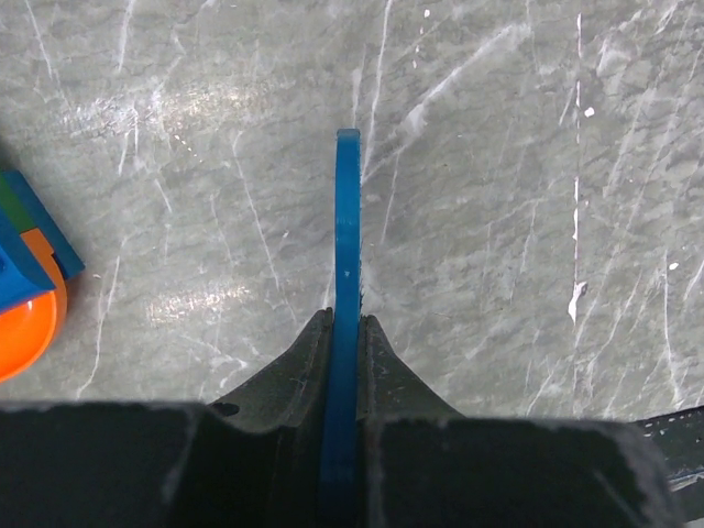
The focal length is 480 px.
the surface at (x=684, y=455) camera range: 16.0 in.
the surface at (x=92, y=175) observed depth: 10.8 in.
the surface at (x=294, y=127) camera range: 11.2 in.
the surface at (x=411, y=304) distance from lens: 12.9 in.
viewer distance to the surface at (x=227, y=304): 12.1 in.
the surface at (x=488, y=121) depth value: 11.9 in.
Distance (the surface at (x=9, y=90), the surface at (x=92, y=175)): 2.3 in.
